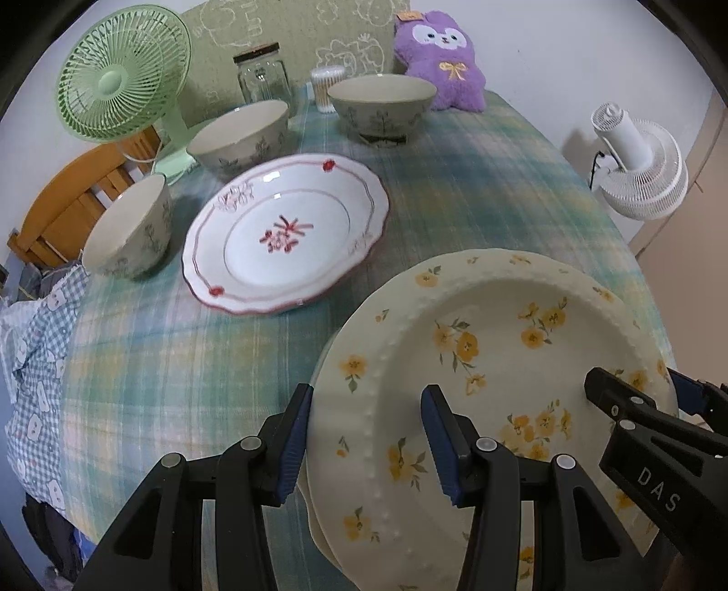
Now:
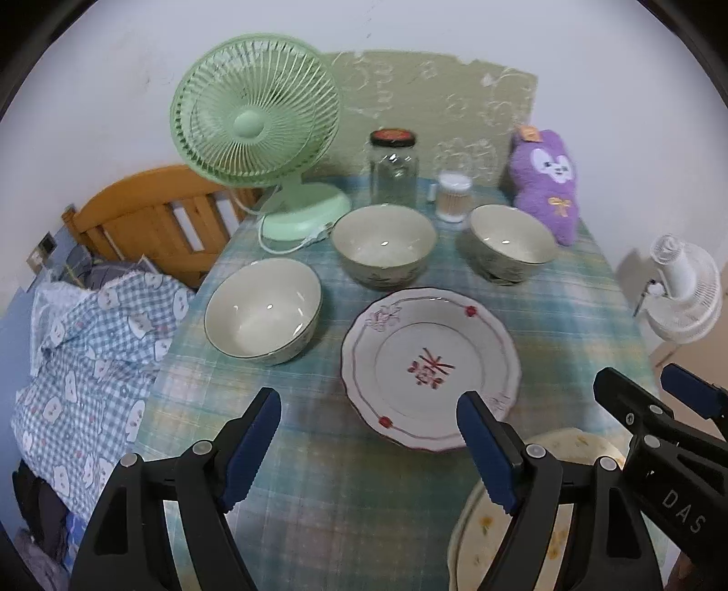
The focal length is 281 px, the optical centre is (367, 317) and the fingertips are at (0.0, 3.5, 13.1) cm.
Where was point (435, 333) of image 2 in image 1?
[293, 200]
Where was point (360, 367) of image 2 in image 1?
[203, 249]
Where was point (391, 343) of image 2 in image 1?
[244, 221]
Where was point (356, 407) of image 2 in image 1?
[190, 285]
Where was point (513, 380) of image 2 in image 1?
[378, 215]
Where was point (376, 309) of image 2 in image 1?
[224, 191]
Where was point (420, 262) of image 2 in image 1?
[264, 133]
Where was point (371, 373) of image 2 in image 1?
[220, 254]
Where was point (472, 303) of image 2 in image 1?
[331, 157]
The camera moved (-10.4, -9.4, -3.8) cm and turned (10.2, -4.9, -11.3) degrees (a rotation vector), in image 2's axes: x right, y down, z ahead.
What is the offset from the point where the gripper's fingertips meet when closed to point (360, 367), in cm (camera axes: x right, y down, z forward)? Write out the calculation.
Same point in image 1: (203, 249)
Lens distortion: too large to triangulate
Estimated depth ~ 26.4 cm
Right of the camera = (x - centre x) * depth / focal length = (360 - 367) * 26.4 / 281 = -0.7 cm
Down from the camera = (y - centre y) * depth / focal length = (367 - 317) * 26.4 / 281 = 4.7 cm
Offset = (right, down, depth) - fingertips = (-0.7, 4.7, 26.4) - (0.0, 3.5, 13.1) = (-0.7, 1.2, 13.3) cm
Between the fingers? no
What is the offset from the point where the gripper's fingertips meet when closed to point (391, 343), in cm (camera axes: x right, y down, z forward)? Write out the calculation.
Same point in image 1: (244, 221)
Lens distortion: too large to triangulate
Estimated depth ~ 29.7 cm
Right of the camera = (x - centre x) * depth / focal length = (391 - 367) * 29.7 / 281 = 2.5 cm
Down from the camera = (y - centre y) * depth / focal length = (343 - 317) * 29.7 / 281 = 2.7 cm
Offset = (right, down, depth) - fingertips = (2.5, 2.7, 29.7) - (0.0, 3.5, 13.1) = (2.5, -0.8, 16.6) cm
Between the fingers? no
